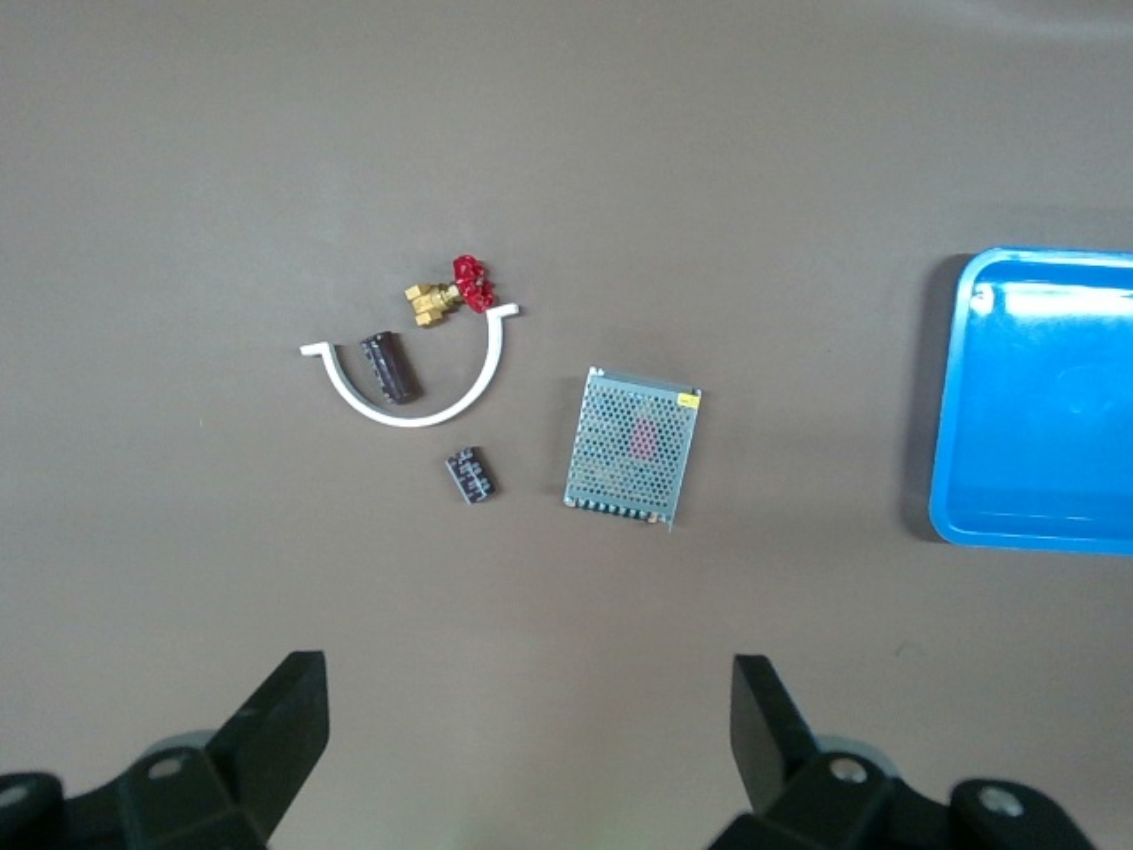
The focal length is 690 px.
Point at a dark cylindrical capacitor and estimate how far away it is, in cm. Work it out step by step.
Position in the image: (383, 349)
Opposite edges: (376, 336), (407, 401)
Size in the image = sqrt((407 - 376)^2 + (401 - 336)^2) = 72 px
Actual size: about 6.4 cm
Depth = focal length * actual size / size in the image = 690 * 6.4 / 72 = 61.3 cm
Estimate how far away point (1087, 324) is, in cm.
61.5
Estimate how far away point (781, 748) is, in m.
0.114
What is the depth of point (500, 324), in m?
0.630
